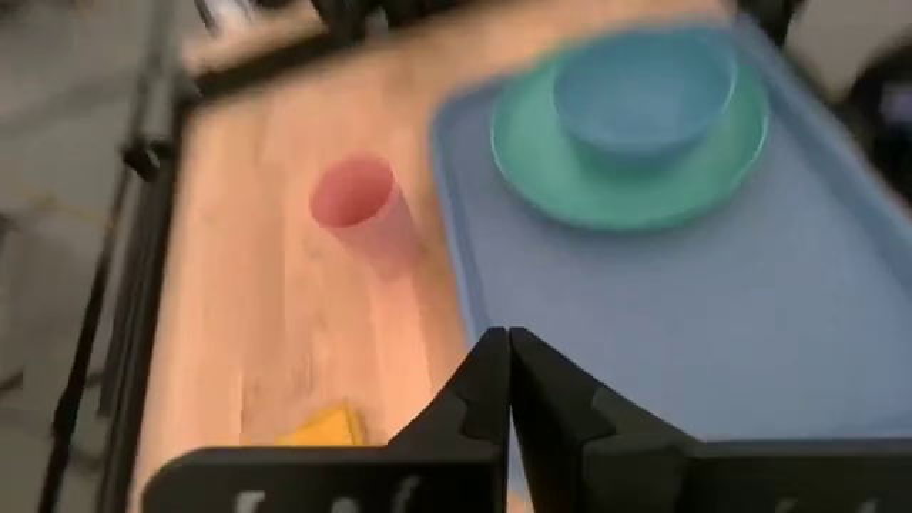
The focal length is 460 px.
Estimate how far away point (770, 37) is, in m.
0.480
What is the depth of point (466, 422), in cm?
6.3
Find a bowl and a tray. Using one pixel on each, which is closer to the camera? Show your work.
Bowl: at (644, 83), depth ≈ 45.7 cm
Tray: at (733, 315), depth ≈ 37.5 cm
Compare the depths: 37.5 < 45.7
Answer: tray
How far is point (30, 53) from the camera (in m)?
3.090
